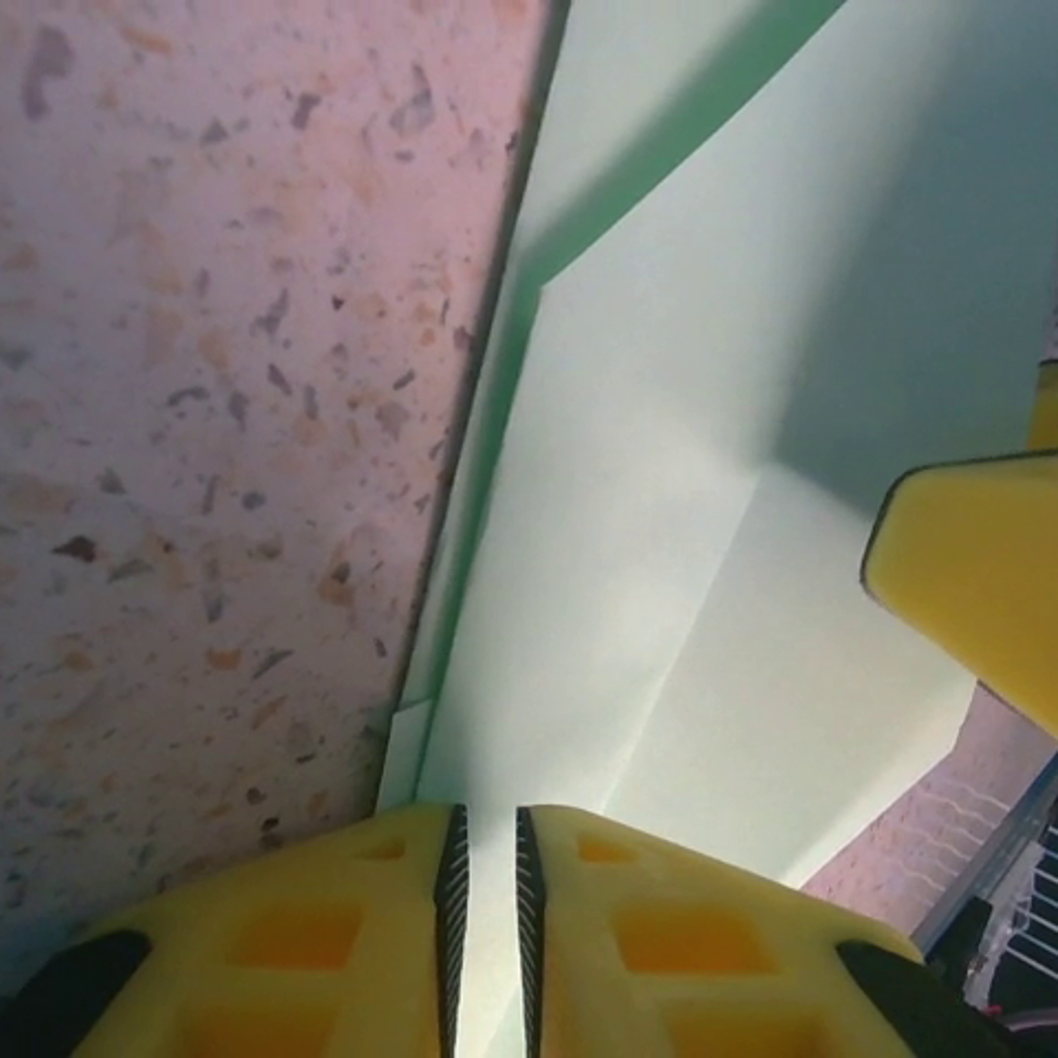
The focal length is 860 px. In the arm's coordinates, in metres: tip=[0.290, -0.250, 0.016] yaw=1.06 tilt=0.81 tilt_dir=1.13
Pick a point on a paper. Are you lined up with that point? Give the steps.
Paper: at (724, 441)
Spot straight below the gripper: (480, 834)
Error right in the picture ≈ 0.034 m
Error up in the picture ≈ 0.039 m
Picture right, in the arm's axes = (cos(yaw), sin(yaw)) = (cos(1.06), sin(1.06)) = (0.489, 0.872)
Picture up, in the arm's axes = (-sin(yaw), cos(yaw)) = (-0.872, 0.489)
Move = error right × picture right + error up × picture up = 0.034 × (0.489, 0.872) + 0.039 × (-0.872, 0.489) = (-0.017, 0.049) m
New position = tip + move = (0.290, -0.250) + (-0.017, 0.049) = (0.273, -0.201) m
Distance to move = √((-0.017)² + 0.049²) = 0.052 m
Lined up (within 0.02 m)? 0.052 ≥ 0.02, so no
